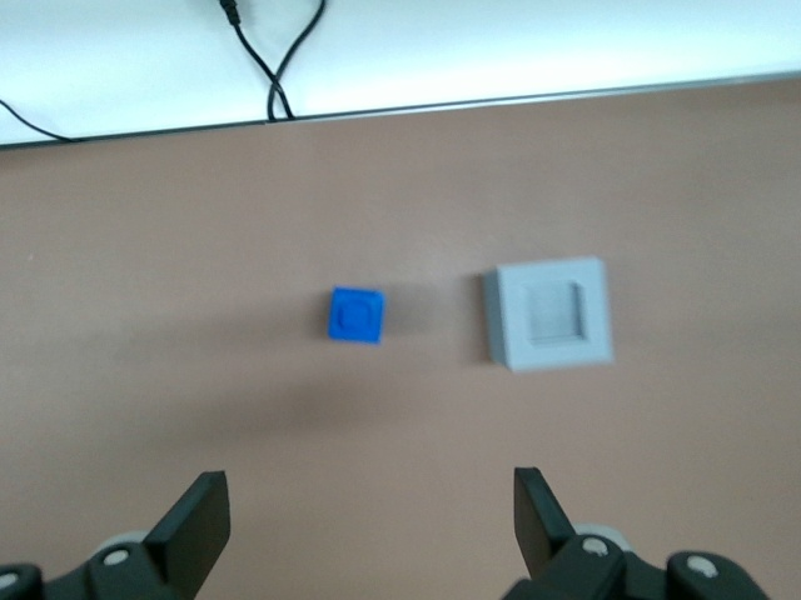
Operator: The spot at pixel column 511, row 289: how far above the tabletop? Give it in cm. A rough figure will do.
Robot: 7 centimetres
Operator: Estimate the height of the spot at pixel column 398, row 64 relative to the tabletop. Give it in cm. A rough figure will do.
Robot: 0 centimetres
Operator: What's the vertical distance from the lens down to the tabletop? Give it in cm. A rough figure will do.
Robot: 50 centimetres
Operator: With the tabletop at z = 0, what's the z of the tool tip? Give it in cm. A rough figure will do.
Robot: 35 centimetres
